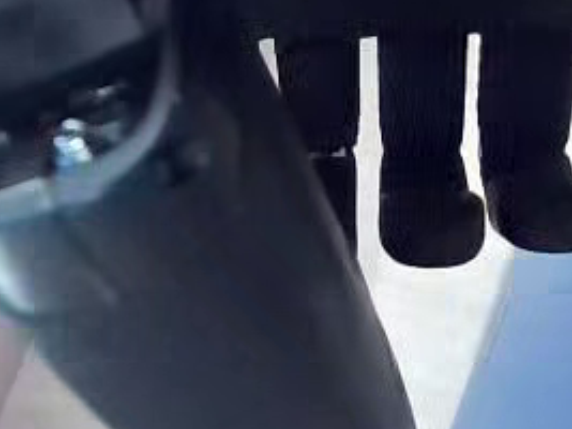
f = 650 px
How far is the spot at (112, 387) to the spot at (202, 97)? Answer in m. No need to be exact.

Around 0.03 m.

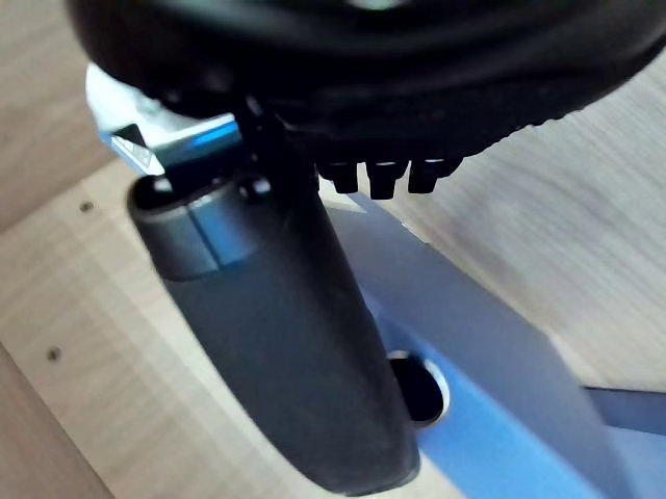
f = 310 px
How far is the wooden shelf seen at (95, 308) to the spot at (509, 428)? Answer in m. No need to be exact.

Around 0.37 m.

